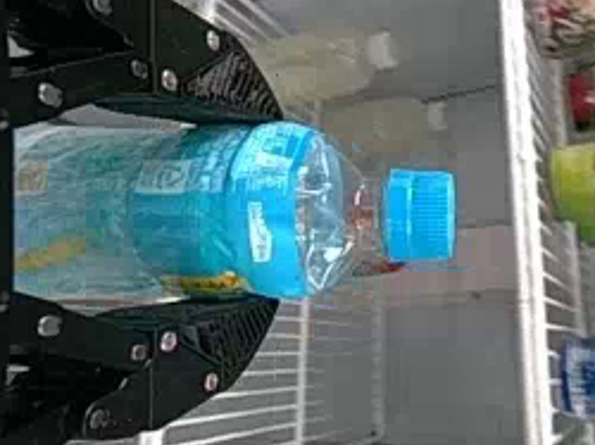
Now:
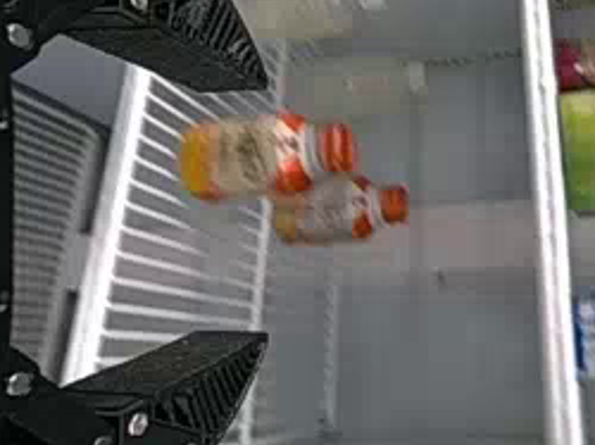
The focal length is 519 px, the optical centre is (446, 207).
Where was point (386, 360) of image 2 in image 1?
[428, 375]
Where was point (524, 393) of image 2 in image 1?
hidden
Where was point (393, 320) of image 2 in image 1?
[434, 337]
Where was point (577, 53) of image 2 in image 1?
[588, 83]
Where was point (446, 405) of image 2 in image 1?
[484, 418]
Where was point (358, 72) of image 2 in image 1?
[383, 116]
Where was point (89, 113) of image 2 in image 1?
hidden
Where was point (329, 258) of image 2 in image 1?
[373, 281]
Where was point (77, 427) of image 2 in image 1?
on the gripper
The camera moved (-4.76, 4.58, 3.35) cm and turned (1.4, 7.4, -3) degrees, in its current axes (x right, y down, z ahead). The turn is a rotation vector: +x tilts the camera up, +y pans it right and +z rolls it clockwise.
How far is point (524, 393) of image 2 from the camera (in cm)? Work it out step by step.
In image 1: hidden, so can't triangulate
Depth by eye ~ 56.8 cm
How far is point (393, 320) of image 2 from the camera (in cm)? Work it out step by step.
In image 1: (434, 337)
Lens distortion: small
With the camera's turn undone = (434, 337) rotated by (-1.4, -7.4, 3) degrees = (359, 350)
Disparity in x = 359 - 393 = -34 px
Pixels from centre = 359 - 446 = -87 px
Depth = (focal length * move right - pixels from centre * move ahead) / disparity = (519 * (-4.76) - (-87) * 3.35) / (-34) = (-2470.44 - (-291.45)) / (-34) = -2178.99 / (-34) = 64.1 cm
